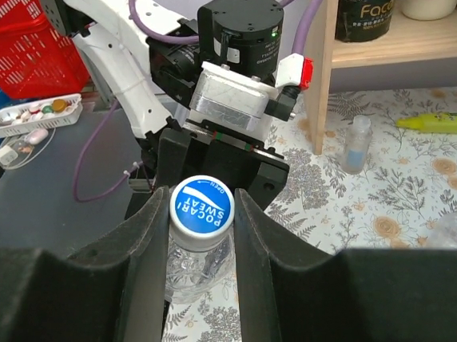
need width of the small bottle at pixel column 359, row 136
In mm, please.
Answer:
40 mm
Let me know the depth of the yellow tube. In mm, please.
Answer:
610 mm
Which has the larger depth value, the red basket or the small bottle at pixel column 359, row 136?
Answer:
the red basket
